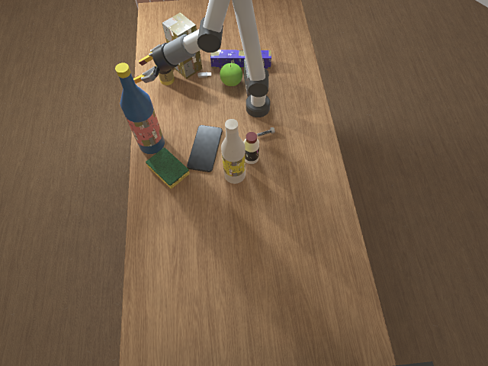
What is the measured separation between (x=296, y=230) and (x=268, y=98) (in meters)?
0.419

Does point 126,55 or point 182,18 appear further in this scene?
point 126,55

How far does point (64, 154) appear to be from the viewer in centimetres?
211.2

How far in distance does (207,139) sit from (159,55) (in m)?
0.270

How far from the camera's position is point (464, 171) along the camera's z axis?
2.031 meters

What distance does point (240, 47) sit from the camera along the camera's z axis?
1.310m

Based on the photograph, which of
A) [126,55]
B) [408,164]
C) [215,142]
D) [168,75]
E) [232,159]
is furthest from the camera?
[126,55]

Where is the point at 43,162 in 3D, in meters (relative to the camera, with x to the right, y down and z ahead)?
(-1.102, -0.111, 2.088)

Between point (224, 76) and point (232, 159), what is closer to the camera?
point (232, 159)

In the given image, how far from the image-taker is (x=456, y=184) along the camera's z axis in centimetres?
199.4

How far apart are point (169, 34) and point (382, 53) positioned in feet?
5.817

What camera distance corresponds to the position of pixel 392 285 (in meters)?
1.748

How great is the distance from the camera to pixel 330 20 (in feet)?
8.560

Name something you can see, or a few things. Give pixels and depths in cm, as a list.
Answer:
- sponge (168,168): 105.6 cm

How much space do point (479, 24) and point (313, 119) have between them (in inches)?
84.89

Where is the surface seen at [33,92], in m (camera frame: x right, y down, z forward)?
(-1.286, -0.553, 2.330)

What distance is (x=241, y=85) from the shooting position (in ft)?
4.034

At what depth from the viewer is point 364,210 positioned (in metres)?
1.928
